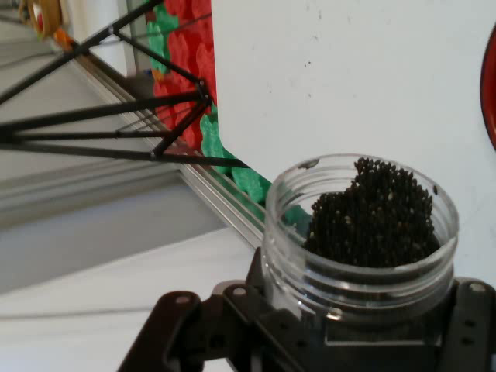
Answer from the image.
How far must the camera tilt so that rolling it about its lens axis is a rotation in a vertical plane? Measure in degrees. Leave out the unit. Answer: 25
